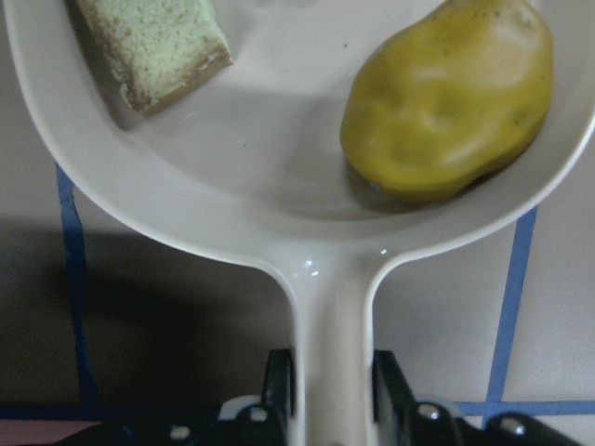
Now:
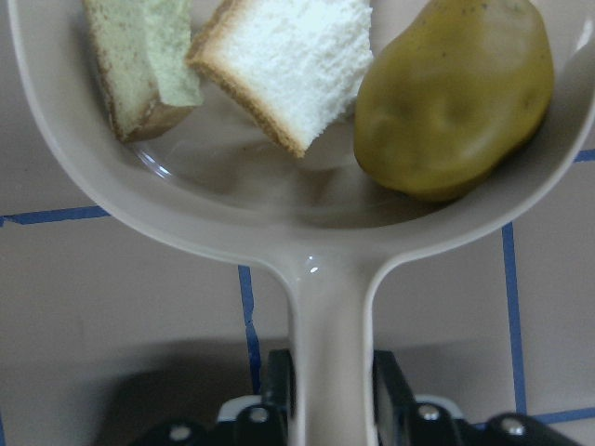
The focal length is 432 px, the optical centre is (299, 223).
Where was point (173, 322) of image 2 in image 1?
out of view
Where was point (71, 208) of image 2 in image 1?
out of view
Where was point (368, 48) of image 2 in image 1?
out of view
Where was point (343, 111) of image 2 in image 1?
out of view
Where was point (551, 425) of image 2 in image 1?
[534, 416]
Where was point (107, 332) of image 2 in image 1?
out of view
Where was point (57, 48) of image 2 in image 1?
out of view
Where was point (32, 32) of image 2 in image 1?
out of view
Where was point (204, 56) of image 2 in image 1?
out of view
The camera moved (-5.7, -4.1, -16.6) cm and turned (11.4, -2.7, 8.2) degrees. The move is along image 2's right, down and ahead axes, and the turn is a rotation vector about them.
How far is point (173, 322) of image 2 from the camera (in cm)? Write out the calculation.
Match in image 1: out of view, so can't triangulate
Depth ≈ 38.6 cm
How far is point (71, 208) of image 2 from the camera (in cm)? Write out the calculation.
Match in image 1: out of view, so can't triangulate
Depth ≈ 37.9 cm
